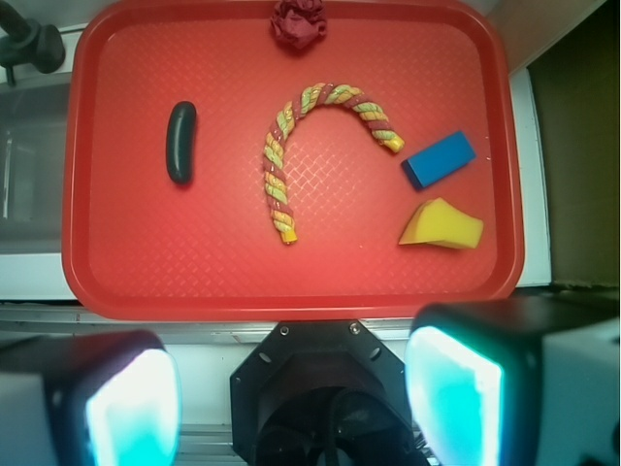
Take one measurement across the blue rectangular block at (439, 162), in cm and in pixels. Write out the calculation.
True span ≈ 3.1 cm
Edge pixels: (431, 146), (447, 176)
Span in pixels = √((447 − 431)² + (176 − 146)²) = 34 px
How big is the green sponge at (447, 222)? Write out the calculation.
True span ≈ 6.4 cm
Edge pixels: (410, 220), (483, 225)
Span in pixels = √((483 − 410)² + (225 − 220)²) = 73 px
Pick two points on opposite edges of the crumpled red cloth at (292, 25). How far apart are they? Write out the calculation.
True span ≈ 4.8 cm
Edge pixels: (273, 25), (326, 25)
Span in pixels = 326 − 273 = 53 px
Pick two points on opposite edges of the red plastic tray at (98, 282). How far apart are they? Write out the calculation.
True span ≈ 41.5 cm
Edge pixels: (66, 160), (516, 160)
Span in pixels = 516 − 66 = 450 px
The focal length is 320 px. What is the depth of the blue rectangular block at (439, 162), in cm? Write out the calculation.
Distance = focal length × true span / span in pixels = 320 × 3.1 / 34 = 29.2 cm
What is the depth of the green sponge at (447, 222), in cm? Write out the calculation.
Distance = focal length × true span / span in pixels = 320 × 6.4 / 73 = 28.1 cm
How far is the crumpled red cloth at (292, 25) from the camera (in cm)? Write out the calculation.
Distance = focal length × true span / span in pixels = 320 × 4.8 / 53 = 29.0 cm
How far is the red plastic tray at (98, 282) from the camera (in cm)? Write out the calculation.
Distance = focal length × true span / span in pixels = 320 × 41.5 / 450 = 29.5 cm
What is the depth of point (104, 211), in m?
0.288
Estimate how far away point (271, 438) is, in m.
0.195
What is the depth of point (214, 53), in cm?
29.7
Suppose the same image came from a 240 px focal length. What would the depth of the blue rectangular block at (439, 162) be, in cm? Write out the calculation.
Distance = focal length × true span / span in pixels = 240 × 3.1 / 34 = 21.9 cm
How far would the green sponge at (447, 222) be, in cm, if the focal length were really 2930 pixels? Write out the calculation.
Distance = focal length × true span / span in pixels = 2930 × 6.4 / 73 = 256.9 cm
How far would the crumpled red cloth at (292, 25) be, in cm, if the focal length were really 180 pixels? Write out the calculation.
Distance = focal length × true span / span in pixels = 180 × 4.8 / 53 = 16.3 cm
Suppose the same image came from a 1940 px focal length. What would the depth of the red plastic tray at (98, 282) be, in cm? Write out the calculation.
Distance = focal length × true span / span in pixels = 1940 × 41.5 / 450 = 178.9 cm
